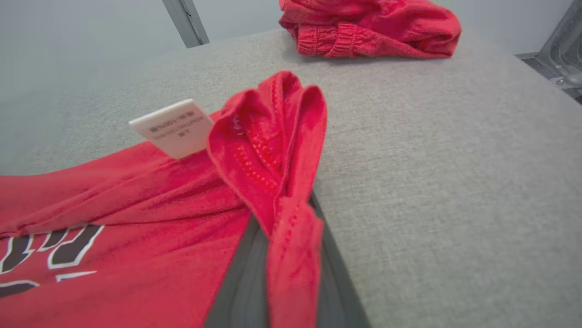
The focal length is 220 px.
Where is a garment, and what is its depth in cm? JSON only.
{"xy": [338, 28], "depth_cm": 19.4}
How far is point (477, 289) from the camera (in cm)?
9.7
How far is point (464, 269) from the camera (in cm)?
10.3
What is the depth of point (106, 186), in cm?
13.1
